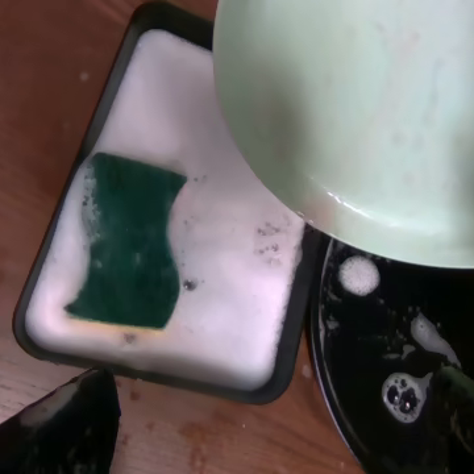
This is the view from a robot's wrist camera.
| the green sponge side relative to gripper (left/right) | left |
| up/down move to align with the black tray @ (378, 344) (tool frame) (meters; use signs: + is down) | 0.182 |
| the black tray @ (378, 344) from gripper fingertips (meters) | 0.309 |
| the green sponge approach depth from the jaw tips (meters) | 0.194 |
